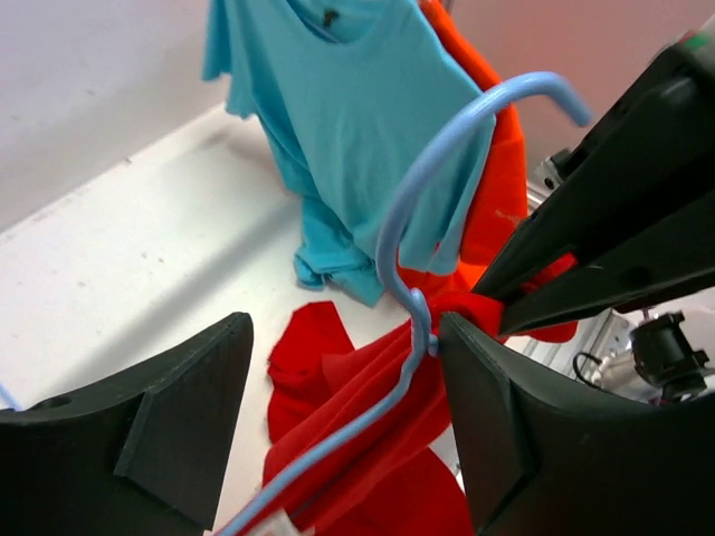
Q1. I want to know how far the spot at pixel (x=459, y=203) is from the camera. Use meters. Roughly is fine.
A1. 0.45 m

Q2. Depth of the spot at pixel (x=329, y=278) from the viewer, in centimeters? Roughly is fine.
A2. 66 cm

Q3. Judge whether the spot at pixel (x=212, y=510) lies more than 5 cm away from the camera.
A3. Yes

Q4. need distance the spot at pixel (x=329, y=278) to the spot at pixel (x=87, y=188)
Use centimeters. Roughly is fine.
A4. 43 cm

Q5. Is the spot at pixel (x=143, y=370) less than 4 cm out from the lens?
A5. No

